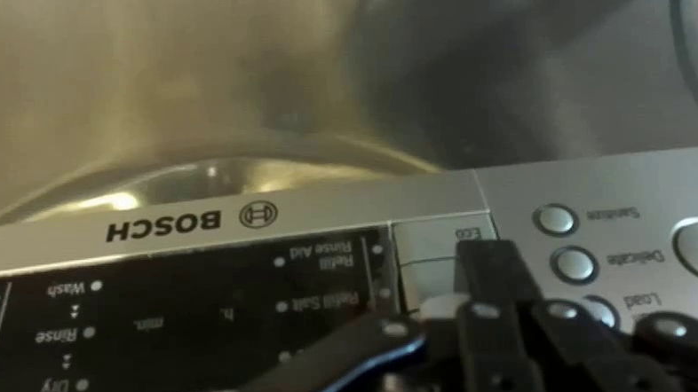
pixel <435, 134> range from camera:
25.9 centimetres
pixel <390, 323> z-depth:
12.0 centimetres
distance from pixel <582, 328> to pixel <435, 134>:
14.7 centimetres
estimated 3D distance, pixel <211, 79> to pixel <225, 2>:
8.4 centimetres
pixel <245, 273> or pixel <211, 79> in front:
pixel <245, 273>
nearer to lens (pixel <108, 335> / pixel <225, 2>):
pixel <108, 335>
lens-to-pixel <582, 328> distance:
12.0 centimetres
pixel <390, 323>–pixel <108, 335> distance:
9.1 centimetres
